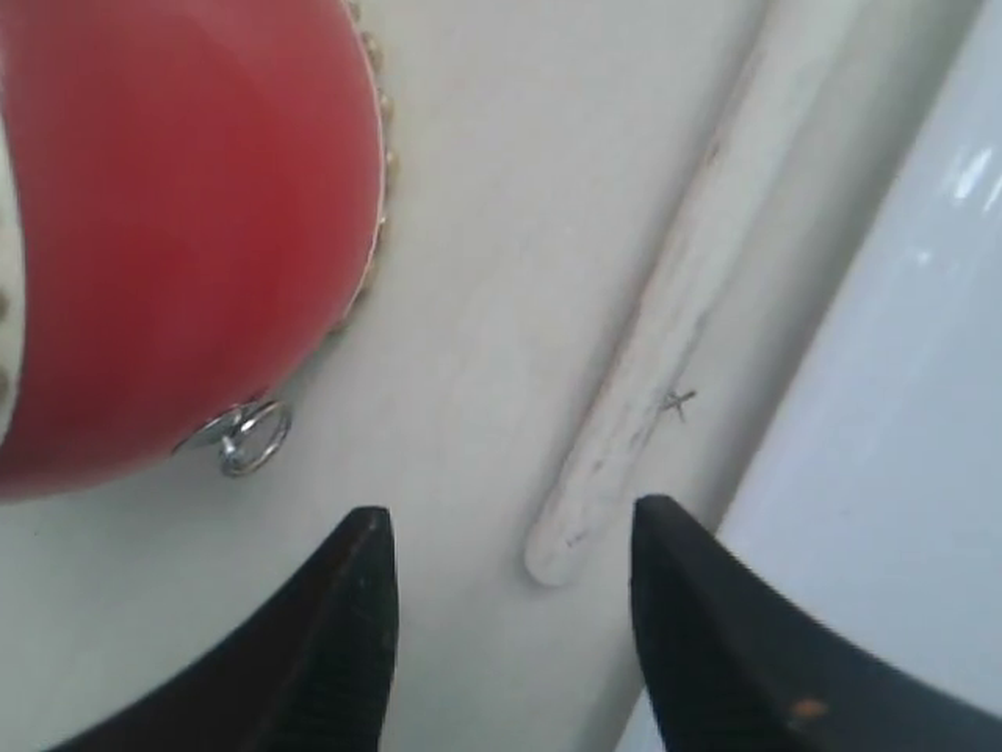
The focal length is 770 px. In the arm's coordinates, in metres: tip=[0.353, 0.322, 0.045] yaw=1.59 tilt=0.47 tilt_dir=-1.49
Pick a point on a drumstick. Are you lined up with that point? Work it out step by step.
Drumstick: at (658, 347)
Going straight down, the gripper lands at: (622, 418)
Gap right in the image ≈ 0.005 m
Gap up in the image ≈ 0.018 m
Image right, in the arm's axes = (cos(yaw), sin(yaw)) = (cos(1.59), sin(1.59)) = (-0.019, 1.000)
Image up, in the arm's axes = (-sin(yaw), cos(yaw)) = (-1.000, -0.019)
Move = gap right * image right + gap up * image up = 0.005 * (-0.019, 1.000) + 0.018 * (-1.000, -0.019) = (-0.018, 0.005) m
Target = tip + move = (0.353, 0.322) + (-0.018, 0.005) = (0.335, 0.327) m
Length of the move = sqrt((-0.018)^2 + 0.005^2) = 0.019 m
Lined up (within 0.02 m)? 0.019 < 0.02, so yes
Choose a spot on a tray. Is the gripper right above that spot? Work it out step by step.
Tray: at (916, 472)
Going straight down, the gripper lands at: (622, 418)
Gap right in the image ≈ 0.056 m
Gap up in the image ≈ 0.003 m
Image right, in the arm's axes = (cos(yaw), sin(yaw)) = (cos(1.59), sin(1.59)) = (-0.019, 1.000)
Image up, in the arm's axes = (-sin(yaw), cos(yaw)) = (-1.000, -0.019)
Move = gap right * image right + gap up * image up = 0.056 * (-0.019, 1.000) + 0.003 * (-1.000, -0.019) = (-0.004, 0.056) m
Target = tip + move = (0.353, 0.322) + (-0.004, 0.056) = (0.349, 0.378) m
Length of the move = sqrt((-0.004)^2 + 0.056^2) = 0.056 m
Lined up (within 0.02 m)? 0.056 >= 0.02, so no
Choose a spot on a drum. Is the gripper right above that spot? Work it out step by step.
Drum: at (158, 235)
Going straight down, the gripper lands at: (622, 418)
Gap right in the image ≈ -0.050 m
Gap up in the image ≈ 0.049 m
Image right, in the arm's axes = (cos(yaw), sin(yaw)) = (cos(1.59), sin(1.59)) = (-0.019, 1.000)
Image up, in the arm's axes = (-sin(yaw), cos(yaw)) = (-1.000, -0.019)
Move = gap right * image right + gap up * image up = -0.050 * (-0.019, 1.000) + 0.049 * (-1.000, -0.019) = (-0.048, -0.051) m
Target = tip + move = (0.353, 0.322) + (-0.048, -0.051) = (0.305, 0.271) m
Length of the move = sqrt((-0.048)^2 + (-0.051)^2) = 0.070 m
Lined up (within 0.02 m)? 0.070 >= 0.02, so no
